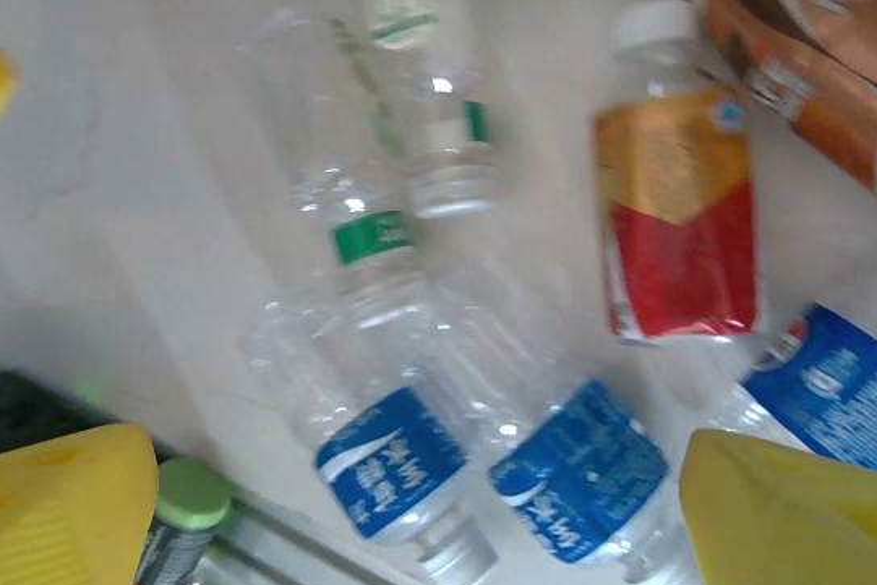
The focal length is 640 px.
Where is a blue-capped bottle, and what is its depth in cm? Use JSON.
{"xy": [573, 462], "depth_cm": 24.3}
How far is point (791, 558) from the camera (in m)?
0.07
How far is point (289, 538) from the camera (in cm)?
37.8
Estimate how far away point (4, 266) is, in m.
0.50
